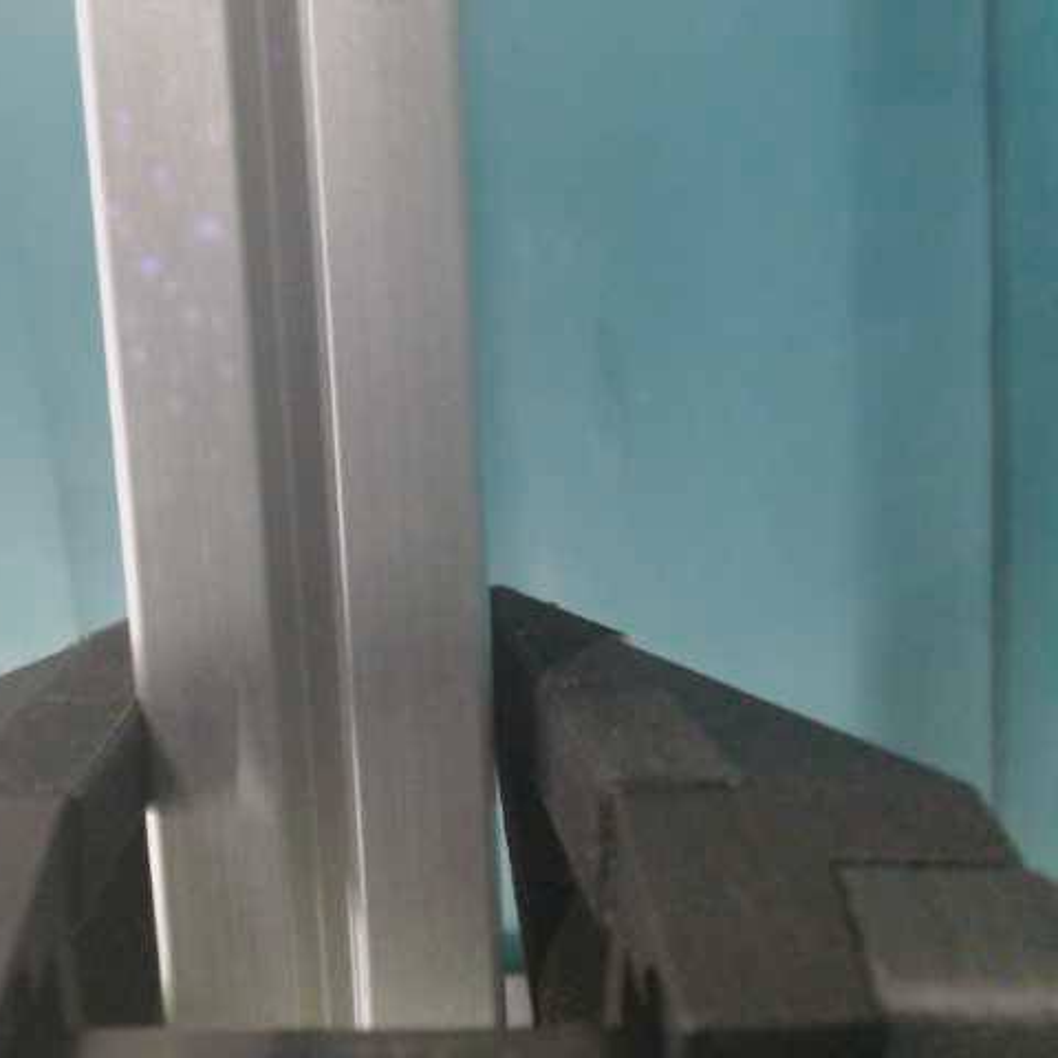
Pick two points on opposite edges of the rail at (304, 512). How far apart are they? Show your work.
True span ≈ 2.7 cm
Opposite edges: (123, 523), (479, 503)
Span in the image = √((479 − 123)² + (523 − 503)²) = 357 px
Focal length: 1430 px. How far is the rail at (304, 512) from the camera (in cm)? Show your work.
Distance from the camera = focal length × true span ÷ span in the image = 1430 × 2.7 ÷ 357 = 10.8 cm
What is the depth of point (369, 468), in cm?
10.9
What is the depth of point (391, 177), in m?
0.105
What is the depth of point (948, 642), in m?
0.496
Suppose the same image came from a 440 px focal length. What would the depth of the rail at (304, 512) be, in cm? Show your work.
Distance from the camera = focal length × true span ÷ span in the image = 440 × 2.7 ÷ 357 = 3.3 cm
